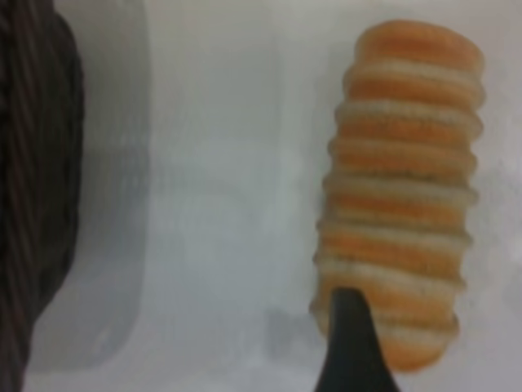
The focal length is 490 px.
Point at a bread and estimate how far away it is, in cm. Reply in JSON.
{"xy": [394, 238], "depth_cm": 19.6}
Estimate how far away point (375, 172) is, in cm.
20.0
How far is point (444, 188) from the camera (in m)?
0.199
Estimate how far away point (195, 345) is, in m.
0.242
